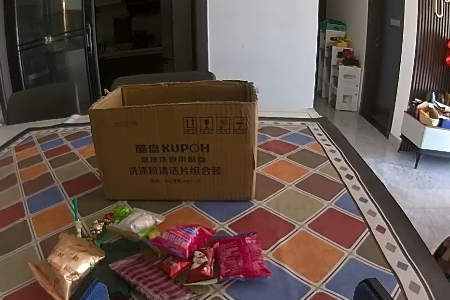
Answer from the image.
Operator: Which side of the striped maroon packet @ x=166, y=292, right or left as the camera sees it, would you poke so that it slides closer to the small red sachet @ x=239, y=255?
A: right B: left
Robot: B: left
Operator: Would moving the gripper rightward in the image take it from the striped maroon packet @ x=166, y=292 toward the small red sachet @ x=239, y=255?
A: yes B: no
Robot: A: yes
